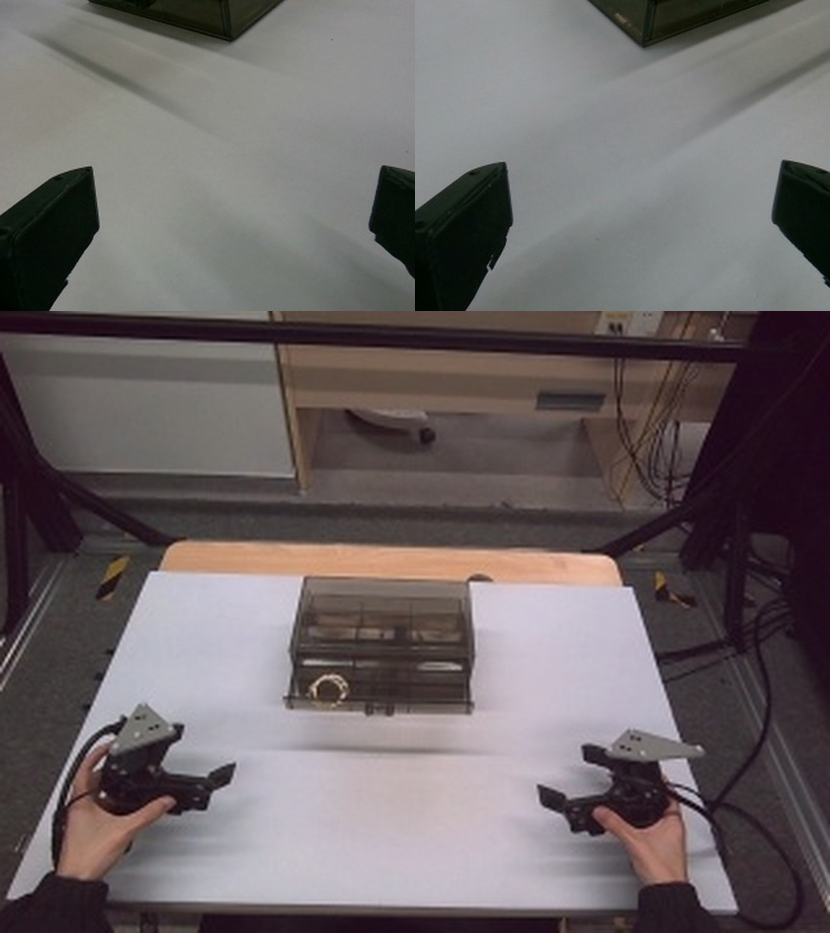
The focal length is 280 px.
Input: Could you estimate how far the smoked box at (681, 16) is from the camera?
A) 551 millimeters B) 342 millimeters C) 213 millimeters
Output: C) 213 millimeters
Input: Let me know the depth of the point at (763, 148).
A) 170 millimeters B) 88 millimeters
Output: A) 170 millimeters
Input: which of the point at (511, 119) and the point at (607, 262) does the camera see from farther away
A) the point at (511, 119) B) the point at (607, 262)
Output: A) the point at (511, 119)
